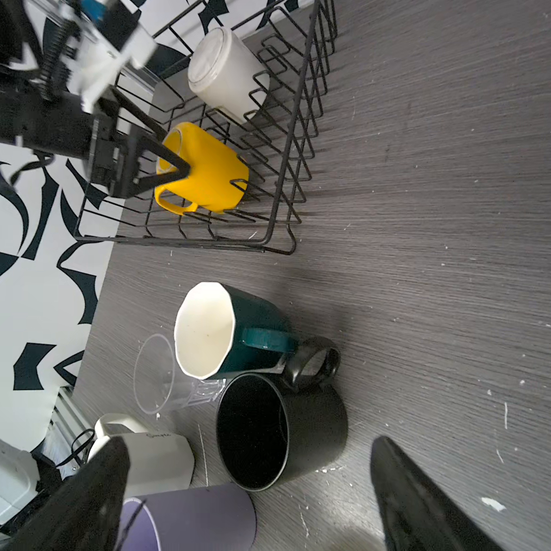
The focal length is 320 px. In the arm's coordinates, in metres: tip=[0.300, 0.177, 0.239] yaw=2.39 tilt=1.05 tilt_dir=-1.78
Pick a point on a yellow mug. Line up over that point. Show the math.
Yellow mug: pixel (218, 168)
Where the gripper would land: (449, 422)
Offset right in the picture ≈ -0.178 m
Offset up in the picture ≈ 0.259 m
Picture right, in the arm's axes = (cos(yaw), sin(yaw)) = (cos(2.39), sin(2.39)) = (-0.731, 0.683)
Picture up, in the arm's axes = (-sin(yaw), cos(yaw)) = (-0.683, -0.731)
Move = offset right · picture right + offset up · picture up = -0.178 · (-0.731, 0.683) + 0.259 · (-0.683, -0.731) = (-0.047, -0.311) m
Target = tip + move = (0.300, 0.177) + (-0.047, -0.311) = (0.253, -0.134) m
Length of the move = √((-0.047)² + (-0.311)²) = 0.315 m
Lined up before moving (within 0.02 m)? 0.315 ≥ 0.02, so no
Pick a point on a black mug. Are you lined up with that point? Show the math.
Black mug: pixel (294, 441)
Where the gripper would land: (449, 422)
Offset right in the picture ≈ -0.084 m
Offset up in the picture ≈ -0.013 m
Picture right, in the arm's axes = (cos(yaw), sin(yaw)) = (cos(2.39), sin(2.39)) = (-0.731, 0.683)
Picture up, in the arm's axes = (-sin(yaw), cos(yaw)) = (-0.683, -0.731)
Move = offset right · picture right + offset up · picture up = -0.084 · (-0.731, 0.683) + (-0.013) · (-0.683, -0.731) = (0.070, -0.048) m
Target = tip + move = (0.300, 0.177) + (0.070, -0.048) = (0.370, 0.129) m
Length of the move = √(0.070² + (-0.048)²) = 0.085 m
Lined up (within 0.02 m)? 0.085 ≥ 0.02, so no
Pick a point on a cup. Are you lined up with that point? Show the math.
Cup: pixel (224, 66)
Where the gripper would land: (449, 422)
Offset right in the picture ≈ -0.142 m
Offset up in the picture ≈ 0.366 m
Picture right, in the arm's axes = (cos(yaw), sin(yaw)) = (cos(2.39), sin(2.39)) = (-0.731, 0.683)
Picture up, in the arm's axes = (-sin(yaw), cos(yaw)) = (-0.683, -0.731)
Move = offset right · picture right + offset up · picture up = -0.142 · (-0.731, 0.683) + 0.366 · (-0.683, -0.731) = (-0.146, -0.365) m
Target = tip + move = (0.300, 0.177) + (-0.146, -0.365) = (0.154, -0.188) m
Length of the move = √((-0.146)² + (-0.365)²) = 0.393 m
Lined up (within 0.02 m)? 0.393 ≥ 0.02, so no
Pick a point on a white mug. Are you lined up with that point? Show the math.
White mug: pixel (161, 461)
Where the gripper would land: (449, 422)
Offset right in the picture ≈ -0.292 m
Offset up in the picture ≈ -0.047 m
Picture right, in the arm's axes = (cos(yaw), sin(yaw)) = (cos(2.39), sin(2.39)) = (-0.731, 0.683)
Picture up, in the arm's axes = (-sin(yaw), cos(yaw)) = (-0.683, -0.731)
Move = offset right · picture right + offset up · picture up = -0.292 · (-0.731, 0.683) + (-0.047) · (-0.683, -0.731) = (0.246, -0.165) m
Target = tip + move = (0.300, 0.177) + (0.246, -0.165) = (0.546, 0.012) m
Length of the move = √(0.246² + (-0.165)²) = 0.296 m
Lined up (within 0.02 m)? 0.296 ≥ 0.02, so no
